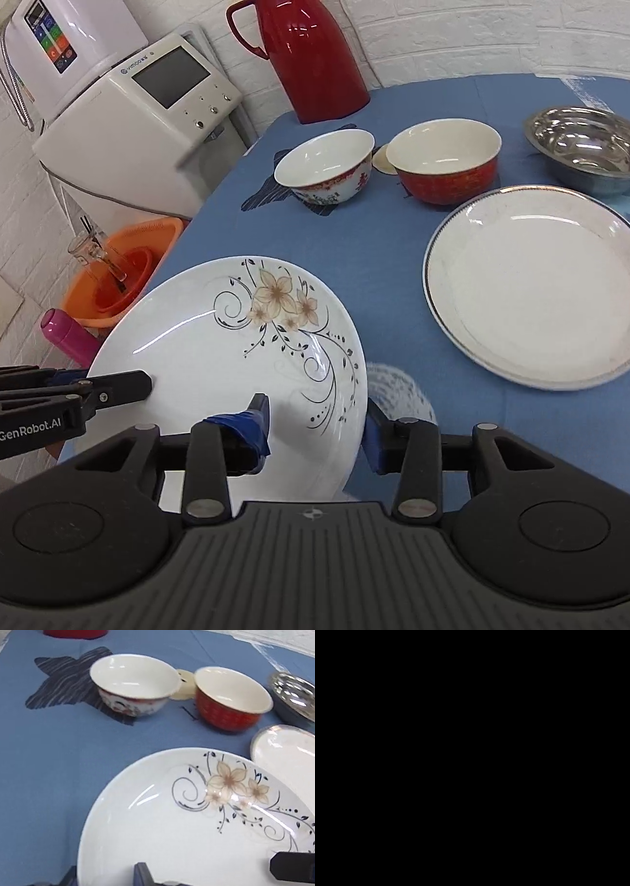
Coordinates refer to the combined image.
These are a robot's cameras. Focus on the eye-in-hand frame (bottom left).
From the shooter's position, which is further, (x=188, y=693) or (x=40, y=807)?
(x=188, y=693)

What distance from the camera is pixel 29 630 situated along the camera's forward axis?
0.56 metres

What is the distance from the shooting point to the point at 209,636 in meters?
0.67

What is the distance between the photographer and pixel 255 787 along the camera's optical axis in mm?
199

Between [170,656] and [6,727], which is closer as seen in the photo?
[6,727]

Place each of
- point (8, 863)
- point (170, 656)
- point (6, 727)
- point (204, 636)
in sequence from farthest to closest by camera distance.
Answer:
point (204, 636)
point (170, 656)
point (6, 727)
point (8, 863)

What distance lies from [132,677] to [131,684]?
0.035 feet

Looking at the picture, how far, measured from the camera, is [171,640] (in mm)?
609

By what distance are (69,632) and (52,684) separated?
0.18 m

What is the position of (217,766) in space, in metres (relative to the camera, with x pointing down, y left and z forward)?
(0.005, -0.039, 0.197)

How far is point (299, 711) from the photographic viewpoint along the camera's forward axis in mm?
404

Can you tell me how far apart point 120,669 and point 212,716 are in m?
0.14

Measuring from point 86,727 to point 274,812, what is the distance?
0.24 metres

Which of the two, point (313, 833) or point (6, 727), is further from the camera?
point (6, 727)

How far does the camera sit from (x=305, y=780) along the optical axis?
356 mm

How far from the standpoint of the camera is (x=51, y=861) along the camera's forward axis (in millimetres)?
233

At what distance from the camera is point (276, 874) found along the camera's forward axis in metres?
0.18

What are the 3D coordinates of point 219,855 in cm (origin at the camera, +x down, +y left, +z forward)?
(5.9, -3.9, 17.7)

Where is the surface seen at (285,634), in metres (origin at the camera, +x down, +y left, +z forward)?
(-0.340, -0.351, 0.731)

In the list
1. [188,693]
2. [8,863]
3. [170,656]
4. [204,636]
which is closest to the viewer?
[8,863]

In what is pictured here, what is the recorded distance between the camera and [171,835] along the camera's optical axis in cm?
17.0

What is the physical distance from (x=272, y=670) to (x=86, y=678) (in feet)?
1.30

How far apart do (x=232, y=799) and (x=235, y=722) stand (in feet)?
0.63
